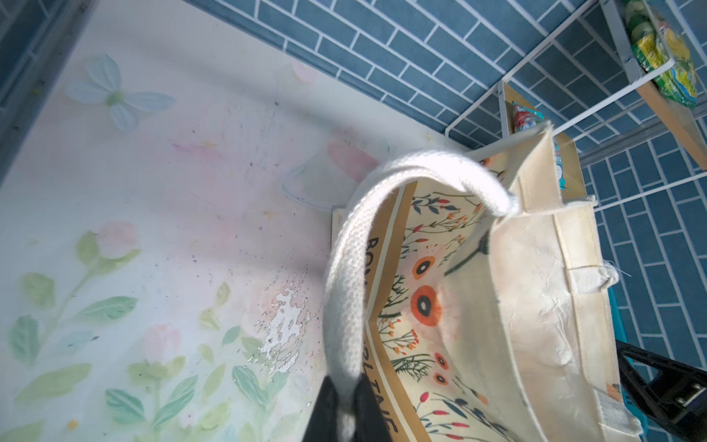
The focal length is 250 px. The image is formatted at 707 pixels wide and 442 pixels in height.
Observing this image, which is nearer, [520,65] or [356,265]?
[356,265]

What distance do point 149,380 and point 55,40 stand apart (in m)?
0.45

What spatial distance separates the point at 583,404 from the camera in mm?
279

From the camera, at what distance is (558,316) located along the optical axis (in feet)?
1.04

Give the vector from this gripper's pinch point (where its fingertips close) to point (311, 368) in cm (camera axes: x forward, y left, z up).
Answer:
(28.0, 4.9, -12.8)

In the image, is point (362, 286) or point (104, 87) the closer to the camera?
point (362, 286)

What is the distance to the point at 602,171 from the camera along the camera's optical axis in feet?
2.43

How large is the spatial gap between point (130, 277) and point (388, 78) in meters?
0.60

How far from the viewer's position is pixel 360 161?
0.52m

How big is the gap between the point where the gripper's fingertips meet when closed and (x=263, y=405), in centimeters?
30.6

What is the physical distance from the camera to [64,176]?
30.3cm

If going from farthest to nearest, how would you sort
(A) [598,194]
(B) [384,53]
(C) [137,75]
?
(A) [598,194] → (B) [384,53] → (C) [137,75]

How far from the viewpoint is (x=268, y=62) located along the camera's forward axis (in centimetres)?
48.1

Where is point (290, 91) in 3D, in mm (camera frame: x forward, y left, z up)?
(485, 105, 273)

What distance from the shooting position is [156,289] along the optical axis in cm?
31.4

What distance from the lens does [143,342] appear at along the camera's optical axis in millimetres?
296

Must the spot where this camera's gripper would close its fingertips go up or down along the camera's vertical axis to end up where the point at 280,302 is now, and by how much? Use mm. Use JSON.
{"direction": "down", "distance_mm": 37}

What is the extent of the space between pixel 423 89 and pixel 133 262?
25.41 inches

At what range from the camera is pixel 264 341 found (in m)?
0.35

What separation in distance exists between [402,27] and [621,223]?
29.97 inches

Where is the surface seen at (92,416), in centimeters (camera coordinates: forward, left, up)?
(26.1, 26.7, -17.3)

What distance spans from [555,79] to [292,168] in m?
0.62

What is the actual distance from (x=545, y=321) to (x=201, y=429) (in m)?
0.45

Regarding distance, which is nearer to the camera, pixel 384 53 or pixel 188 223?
pixel 188 223

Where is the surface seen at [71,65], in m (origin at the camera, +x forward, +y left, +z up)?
(0.337, 0.370, 0.225)

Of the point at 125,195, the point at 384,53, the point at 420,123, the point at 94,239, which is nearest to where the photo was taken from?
the point at 94,239

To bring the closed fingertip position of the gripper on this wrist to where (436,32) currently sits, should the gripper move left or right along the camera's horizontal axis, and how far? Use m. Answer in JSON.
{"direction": "right", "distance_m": 0.181}
